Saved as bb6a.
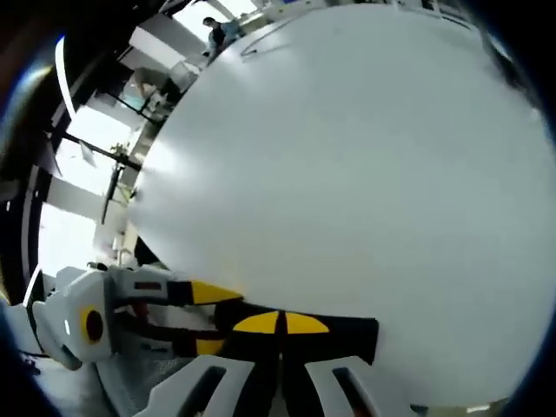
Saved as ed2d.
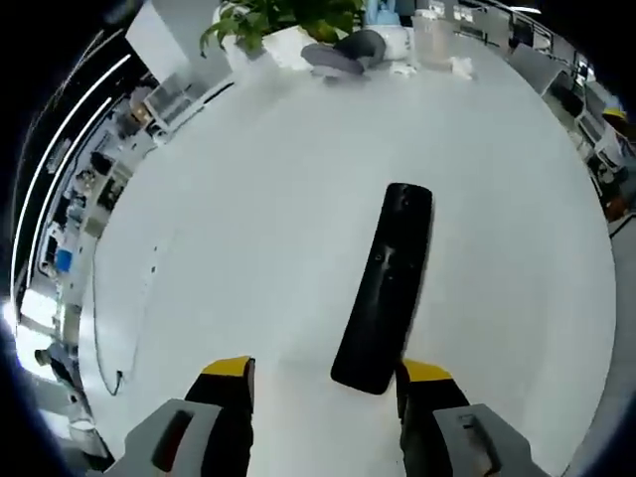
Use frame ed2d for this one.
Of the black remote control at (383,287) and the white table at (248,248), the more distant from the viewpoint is the white table.
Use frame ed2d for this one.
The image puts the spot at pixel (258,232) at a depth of 18.4 centimetres.
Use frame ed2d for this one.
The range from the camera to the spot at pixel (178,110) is 132.6 centimetres.
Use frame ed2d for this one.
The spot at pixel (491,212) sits 13.8 centimetres from the camera.
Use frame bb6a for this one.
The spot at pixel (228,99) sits 31.9 centimetres from the camera.
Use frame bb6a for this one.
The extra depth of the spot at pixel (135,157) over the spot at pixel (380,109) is 141.0 centimetres.
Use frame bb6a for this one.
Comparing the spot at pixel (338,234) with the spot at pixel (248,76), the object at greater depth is the spot at pixel (248,76).
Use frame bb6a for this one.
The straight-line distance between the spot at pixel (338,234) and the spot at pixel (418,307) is 8.6 centimetres.
